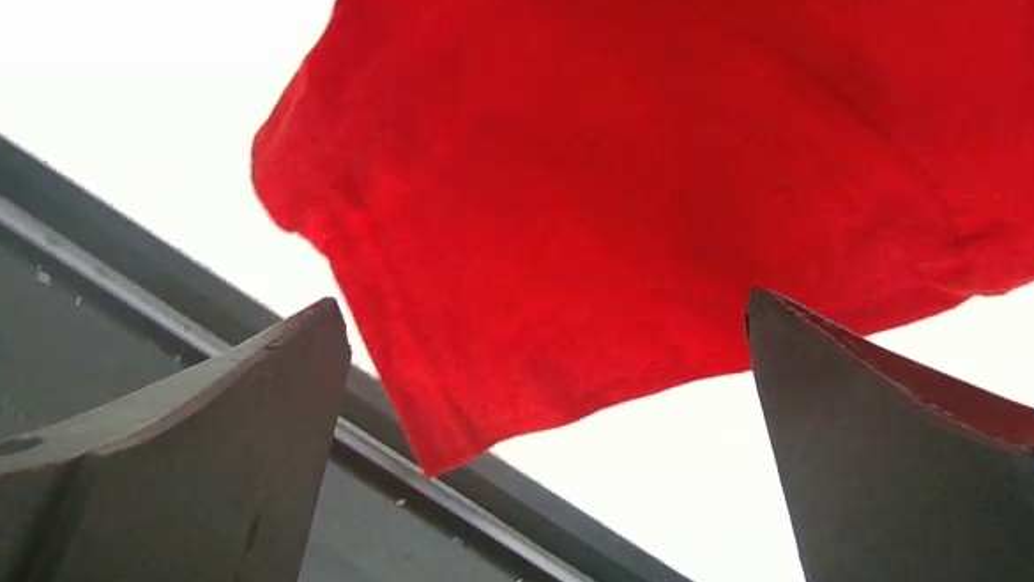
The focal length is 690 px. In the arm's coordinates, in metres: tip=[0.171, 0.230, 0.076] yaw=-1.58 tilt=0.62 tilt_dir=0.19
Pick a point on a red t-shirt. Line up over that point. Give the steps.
Red t-shirt: at (663, 53)
Spot straight below the gripper: (579, 228)
Gap right in the picture: about 0.023 m
Gap up in the picture: about 0.051 m
Picture right, in the arm's axes = (cos(yaw), sin(yaw)) = (cos(-1.58), sin(-1.58)) = (-0.009, -1.000)
Picture up, in the arm's axes = (-sin(yaw), cos(yaw)) = (1.000, -0.009)
Move = gap right * picture right + gap up * picture up = 0.023 * (-0.009, -1.000) + 0.051 * (1.000, -0.009) = (0.051, -0.023) m
Goal = tip + move = (0.171, 0.230) + (0.051, -0.023) = (0.222, 0.207) m
Distance to move = sqrt(0.051^2 + (-0.023)^2) = 0.056 m
Lined up to begin with (within 0.02 m)? 0.056 >= 0.02, so no
